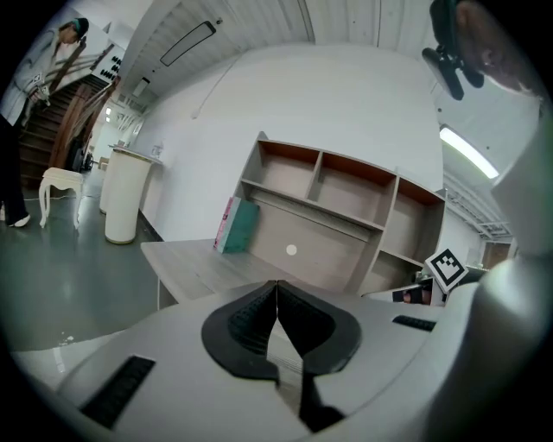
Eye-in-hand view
Input: Relative to the camera, is the desk at 190,263 farther off than the teal book at 238,224? Answer yes or no.
Output: no
Input: Give me the range from the camera to the surface at 330,180. (in millimetres)
Output: 568 mm
Input: Which of the two, the surface at 235,104 or the surface at 259,200, is further from the camera?
Output: the surface at 235,104
Input: What's the distance from my viewpoint to the surface at 211,189, in millimetres?
Output: 806 mm
Input: Distance of the desk at 190,263 relative to the teal book at 238,224, in millimetres?
Output: 253 mm
Input: What's farther from the viewpoint: the surface at 256,263 or the surface at 264,168?
Output: the surface at 264,168
Input: Work out how far the surface at 211,189 is from the surface at 235,104. (in millimetres)
Output: 729 mm
